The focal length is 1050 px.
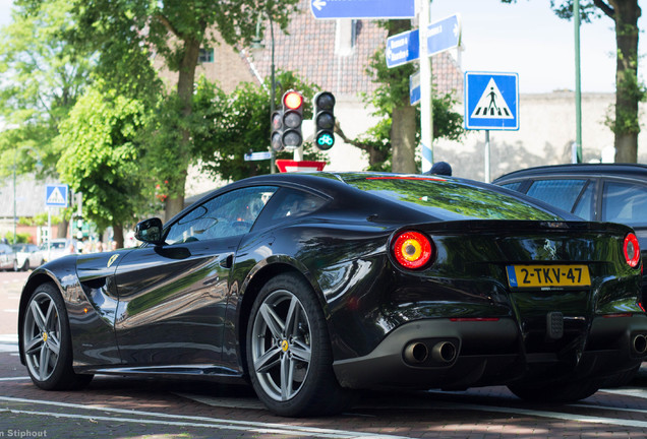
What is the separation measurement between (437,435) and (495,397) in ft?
5.58

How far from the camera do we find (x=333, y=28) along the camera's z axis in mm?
55094

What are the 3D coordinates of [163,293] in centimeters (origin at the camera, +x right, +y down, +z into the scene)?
(-98, 45, 638)

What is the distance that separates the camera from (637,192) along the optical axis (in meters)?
7.89

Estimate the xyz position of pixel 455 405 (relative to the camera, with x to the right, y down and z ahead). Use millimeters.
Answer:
(773, 1095, 6129)

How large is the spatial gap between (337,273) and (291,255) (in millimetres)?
368

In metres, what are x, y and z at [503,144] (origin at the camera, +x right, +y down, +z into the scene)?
(8.46, -3.52, 49.25)

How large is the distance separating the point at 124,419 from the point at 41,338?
198 cm

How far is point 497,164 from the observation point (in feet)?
162

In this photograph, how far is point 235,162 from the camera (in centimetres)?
4194

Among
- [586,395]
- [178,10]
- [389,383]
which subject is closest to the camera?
[389,383]

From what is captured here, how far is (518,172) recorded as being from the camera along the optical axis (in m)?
9.02

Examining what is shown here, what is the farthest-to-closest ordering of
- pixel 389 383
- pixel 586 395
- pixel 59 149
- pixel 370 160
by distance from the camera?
1. pixel 59 149
2. pixel 370 160
3. pixel 586 395
4. pixel 389 383

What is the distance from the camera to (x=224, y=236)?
6207 millimetres

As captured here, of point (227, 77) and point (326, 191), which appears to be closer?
point (326, 191)

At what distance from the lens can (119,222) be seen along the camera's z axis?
48.2 meters

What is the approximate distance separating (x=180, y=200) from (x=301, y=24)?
78.8 ft

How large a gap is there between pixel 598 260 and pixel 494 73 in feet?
23.1

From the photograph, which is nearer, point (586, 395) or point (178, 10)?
point (586, 395)

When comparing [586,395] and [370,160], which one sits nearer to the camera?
[586,395]

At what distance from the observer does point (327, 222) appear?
18.2ft

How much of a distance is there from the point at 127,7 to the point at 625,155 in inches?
576

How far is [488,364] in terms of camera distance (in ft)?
16.7
